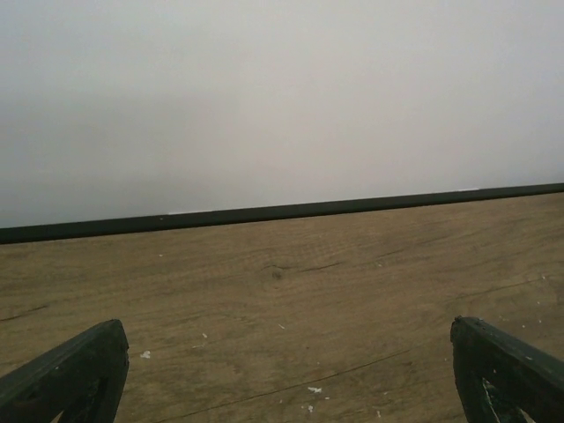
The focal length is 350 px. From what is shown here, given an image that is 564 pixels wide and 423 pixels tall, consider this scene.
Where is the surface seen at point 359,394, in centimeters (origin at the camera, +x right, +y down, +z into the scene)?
(8.2, 19.7, 37.6)

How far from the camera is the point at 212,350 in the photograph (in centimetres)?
37.7

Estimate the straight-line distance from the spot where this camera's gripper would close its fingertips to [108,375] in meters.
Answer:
0.046

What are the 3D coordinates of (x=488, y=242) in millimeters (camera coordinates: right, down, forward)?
(340, 47, 573)

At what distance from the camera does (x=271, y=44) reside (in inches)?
14.11

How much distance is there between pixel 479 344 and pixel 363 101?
1.357 feet

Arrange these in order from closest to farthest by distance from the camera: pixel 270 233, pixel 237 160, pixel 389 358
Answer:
pixel 389 358 → pixel 237 160 → pixel 270 233

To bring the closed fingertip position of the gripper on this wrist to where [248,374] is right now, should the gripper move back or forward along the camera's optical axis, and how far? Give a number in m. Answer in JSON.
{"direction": "forward", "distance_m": 0.273}

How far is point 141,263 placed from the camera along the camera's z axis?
0.429 metres

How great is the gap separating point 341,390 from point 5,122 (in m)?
0.449

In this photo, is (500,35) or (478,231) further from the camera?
(478,231)

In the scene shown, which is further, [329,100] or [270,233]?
[270,233]

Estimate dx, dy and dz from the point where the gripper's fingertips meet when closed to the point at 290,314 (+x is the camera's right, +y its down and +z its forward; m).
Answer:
(0.005, 0.087, 0.328)

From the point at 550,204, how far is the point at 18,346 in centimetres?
87.4

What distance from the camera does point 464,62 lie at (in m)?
0.442

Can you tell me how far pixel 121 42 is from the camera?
31.8 centimetres

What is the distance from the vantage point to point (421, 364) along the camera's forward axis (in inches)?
16.23

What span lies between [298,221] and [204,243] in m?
0.144

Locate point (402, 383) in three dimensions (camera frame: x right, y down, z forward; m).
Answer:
(0.134, 0.194, 0.393)

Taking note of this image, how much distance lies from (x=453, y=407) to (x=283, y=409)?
196 millimetres

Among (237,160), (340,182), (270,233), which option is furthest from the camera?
(340,182)

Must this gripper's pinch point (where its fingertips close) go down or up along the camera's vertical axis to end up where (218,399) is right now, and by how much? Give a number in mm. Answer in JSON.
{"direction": "down", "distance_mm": 153}

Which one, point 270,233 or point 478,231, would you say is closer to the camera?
point 270,233

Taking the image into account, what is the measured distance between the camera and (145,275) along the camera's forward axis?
0.420 meters

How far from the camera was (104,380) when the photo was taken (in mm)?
83

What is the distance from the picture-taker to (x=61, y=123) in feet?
1.189

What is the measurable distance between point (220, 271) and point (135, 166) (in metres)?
0.170
